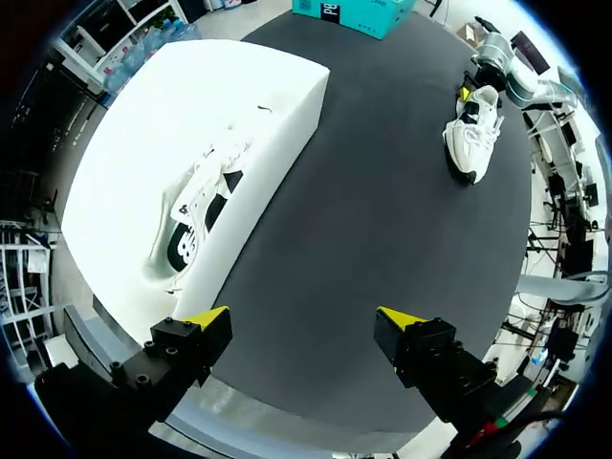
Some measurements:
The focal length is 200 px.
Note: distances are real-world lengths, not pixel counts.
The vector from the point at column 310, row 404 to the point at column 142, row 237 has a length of 17.7 inches.
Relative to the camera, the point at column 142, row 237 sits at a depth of 11.2 inches.
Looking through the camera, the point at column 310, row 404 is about 11.4 inches away.
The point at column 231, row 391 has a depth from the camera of 11.3 inches.
